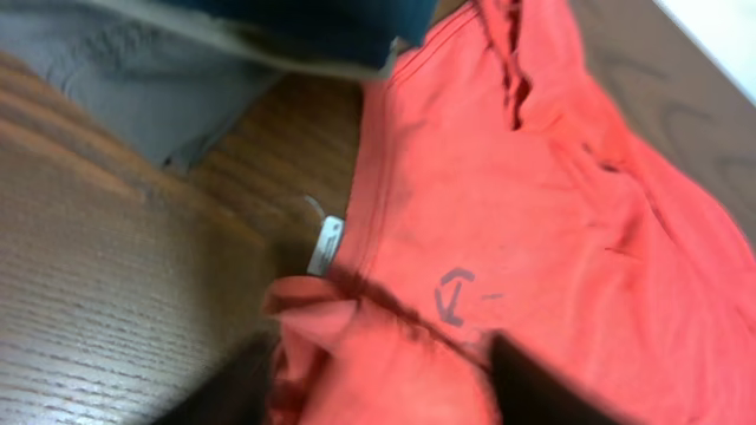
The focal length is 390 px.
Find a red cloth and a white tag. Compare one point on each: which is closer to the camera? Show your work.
Red cloth: at (534, 231), depth ≈ 26.4 cm
White tag: at (332, 230), depth ≈ 21.2 cm
Comparison: 21.2 < 26.4
Closer to the camera: white tag
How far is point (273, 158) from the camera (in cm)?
20.0
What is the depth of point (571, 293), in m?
0.277
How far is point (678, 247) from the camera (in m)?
0.313
